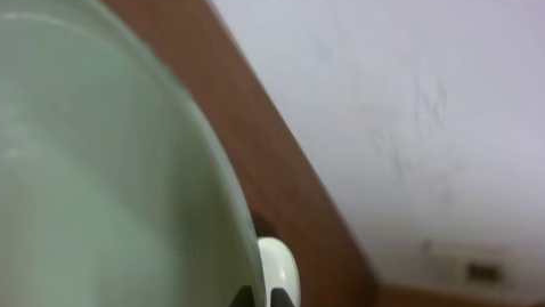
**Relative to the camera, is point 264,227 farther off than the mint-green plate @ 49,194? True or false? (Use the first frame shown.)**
true

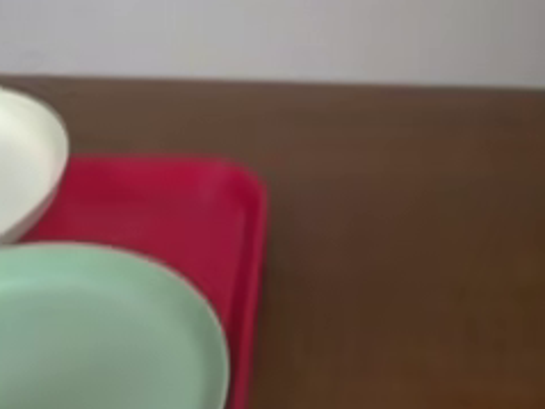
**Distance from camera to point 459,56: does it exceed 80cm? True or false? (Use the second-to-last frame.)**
false

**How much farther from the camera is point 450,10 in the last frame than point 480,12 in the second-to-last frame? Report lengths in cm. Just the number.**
25.6

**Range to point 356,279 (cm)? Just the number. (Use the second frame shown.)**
39.7

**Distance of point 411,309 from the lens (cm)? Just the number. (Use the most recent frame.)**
37.7

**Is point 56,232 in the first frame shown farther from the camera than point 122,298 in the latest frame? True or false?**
false

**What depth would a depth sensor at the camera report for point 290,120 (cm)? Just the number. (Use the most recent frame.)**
55.6

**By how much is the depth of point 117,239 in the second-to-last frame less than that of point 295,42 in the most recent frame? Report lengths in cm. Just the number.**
48.0

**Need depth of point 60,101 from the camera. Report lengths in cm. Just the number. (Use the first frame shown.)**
12.3

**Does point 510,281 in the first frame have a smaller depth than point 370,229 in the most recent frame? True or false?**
false

